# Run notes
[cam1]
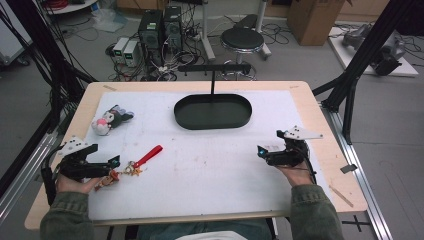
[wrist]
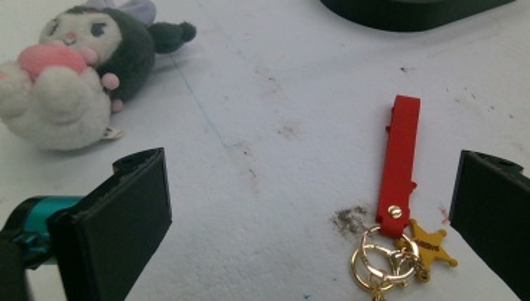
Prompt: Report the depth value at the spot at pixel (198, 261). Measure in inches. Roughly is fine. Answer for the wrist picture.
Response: 6 inches.

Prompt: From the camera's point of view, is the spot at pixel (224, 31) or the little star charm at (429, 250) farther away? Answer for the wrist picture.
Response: The spot at pixel (224, 31).

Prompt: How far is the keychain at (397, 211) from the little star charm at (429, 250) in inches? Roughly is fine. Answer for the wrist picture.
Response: 1 inch.

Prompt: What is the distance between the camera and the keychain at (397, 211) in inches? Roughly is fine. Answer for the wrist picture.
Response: 7 inches.

